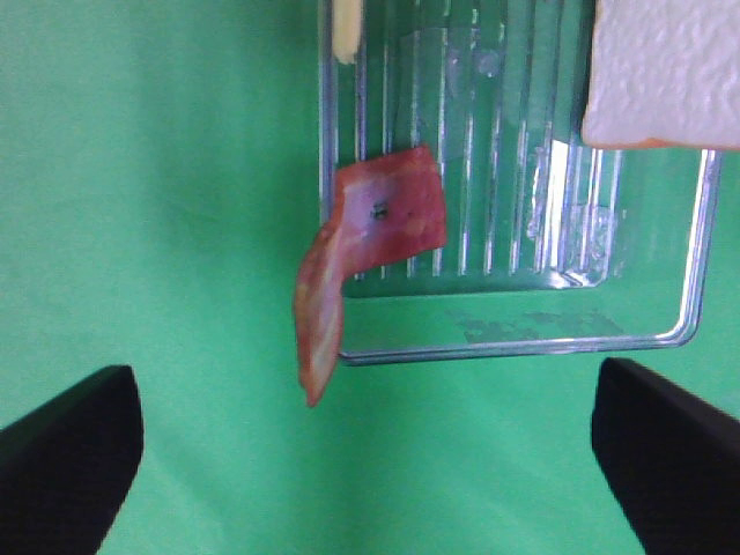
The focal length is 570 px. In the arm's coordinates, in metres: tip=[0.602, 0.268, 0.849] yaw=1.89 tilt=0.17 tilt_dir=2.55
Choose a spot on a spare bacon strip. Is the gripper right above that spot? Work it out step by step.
Spare bacon strip: at (364, 232)
Spot straight below the gripper: (344, 325)
Error right in the picture: about 0.016 m
Error up in the picture: about 0.011 m
Picture right, in the arm's axes = (cos(yaw), sin(yaw)) = (cos(1.89), sin(1.89)) = (-0.314, 0.949)
Picture up, in the arm's axes = (-sin(yaw), cos(yaw)) = (-0.949, -0.314)
Move = error right * picture right + error up * picture up = 0.016 * (-0.314, 0.949) + 0.011 * (-0.949, -0.314) = (-0.015, 0.012) m
Goal = tip + move = (0.602, 0.268) + (-0.015, 0.012) = (0.587, 0.280) m
Distance to move = sqrt((-0.015)^2 + 0.012^2) = 0.019 m
Lined up (within 0.02 m)? 0.019 < 0.02, so yes
